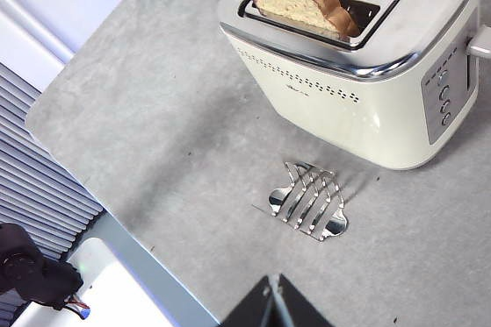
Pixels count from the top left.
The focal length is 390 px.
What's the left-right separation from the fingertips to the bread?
Right: 0.042 meters.
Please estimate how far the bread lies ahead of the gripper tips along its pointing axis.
Roughly 0.267 meters.
